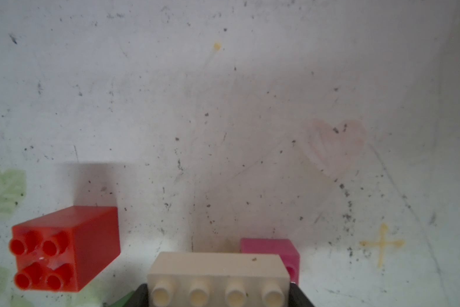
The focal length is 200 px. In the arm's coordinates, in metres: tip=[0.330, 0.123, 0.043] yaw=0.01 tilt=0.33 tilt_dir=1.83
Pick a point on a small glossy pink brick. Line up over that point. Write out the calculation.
Small glossy pink brick: at (254, 246)
Going straight down, the gripper lands at: (219, 292)
Error right in the image: about 0.019 m
Error up in the image: about 0.010 m
Image right, in the arm's axes = (cos(yaw), sin(yaw)) = (cos(0.01), sin(0.01)) = (1.000, 0.010)
Image up, in the arm's axes = (-sin(yaw), cos(yaw)) = (-0.010, 1.000)
Move = error right * image right + error up * image up = 0.019 * (1.000, 0.010) + 0.010 * (-0.010, 1.000) = (0.019, 0.010) m
New position = tip + move = (0.330, 0.123) + (0.019, 0.010) = (0.349, 0.133) m
Length of the move = sqrt(0.019^2 + 0.010^2) = 0.021 m
Lined up before moving (within 0.02 m)? 0.021 >= 0.02, so no
